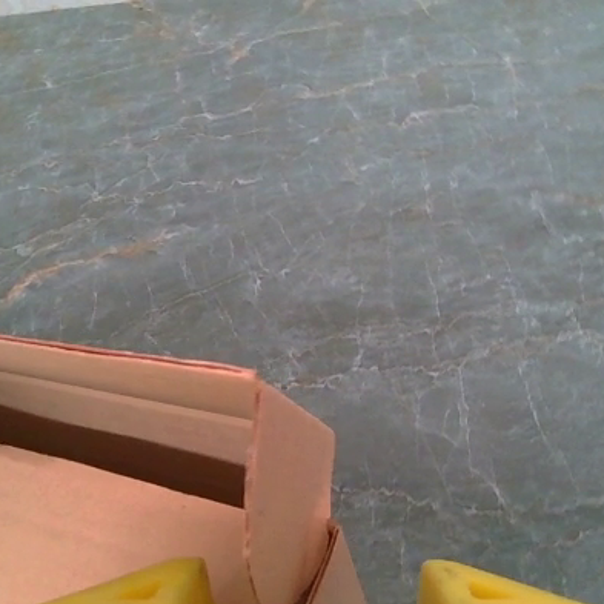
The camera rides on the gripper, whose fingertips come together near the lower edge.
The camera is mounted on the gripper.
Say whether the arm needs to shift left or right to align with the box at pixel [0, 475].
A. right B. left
B
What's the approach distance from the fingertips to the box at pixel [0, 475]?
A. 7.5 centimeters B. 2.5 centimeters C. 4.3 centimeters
B
